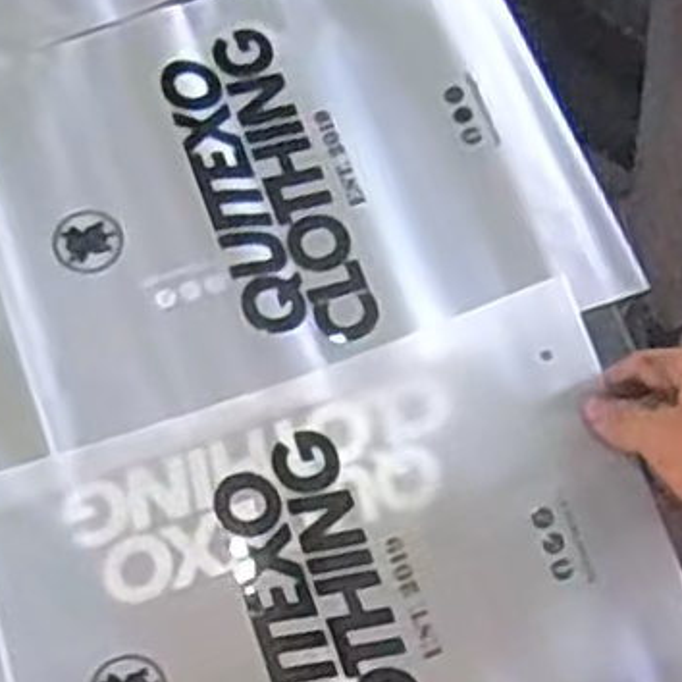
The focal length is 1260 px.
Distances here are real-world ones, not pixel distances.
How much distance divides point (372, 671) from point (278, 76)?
328 mm

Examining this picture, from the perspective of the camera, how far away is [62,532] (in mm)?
611

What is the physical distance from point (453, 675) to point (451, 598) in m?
0.037

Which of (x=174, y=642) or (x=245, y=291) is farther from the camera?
(x=245, y=291)

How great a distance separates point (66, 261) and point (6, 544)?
0.507 feet

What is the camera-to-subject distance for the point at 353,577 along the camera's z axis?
1.986 feet

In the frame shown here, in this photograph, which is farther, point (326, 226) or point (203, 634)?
point (326, 226)

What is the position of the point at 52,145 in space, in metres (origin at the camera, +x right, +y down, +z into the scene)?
(-0.155, -0.104, 0.698)

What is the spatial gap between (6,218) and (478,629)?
327 millimetres

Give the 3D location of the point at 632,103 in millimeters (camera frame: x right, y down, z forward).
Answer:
(300, -241, 1333)

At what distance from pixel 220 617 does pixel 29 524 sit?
10.5cm

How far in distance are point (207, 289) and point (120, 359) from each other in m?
0.058

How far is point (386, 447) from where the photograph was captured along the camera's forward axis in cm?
62.8

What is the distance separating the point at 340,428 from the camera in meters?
0.633

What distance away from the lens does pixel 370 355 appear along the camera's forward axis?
0.638 meters

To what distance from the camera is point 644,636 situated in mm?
584

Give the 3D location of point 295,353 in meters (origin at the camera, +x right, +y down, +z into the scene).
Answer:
(-0.023, 0.007, 0.645)

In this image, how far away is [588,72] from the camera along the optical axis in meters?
1.395

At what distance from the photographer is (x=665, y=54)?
1271 mm

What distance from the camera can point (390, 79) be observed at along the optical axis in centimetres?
70.9
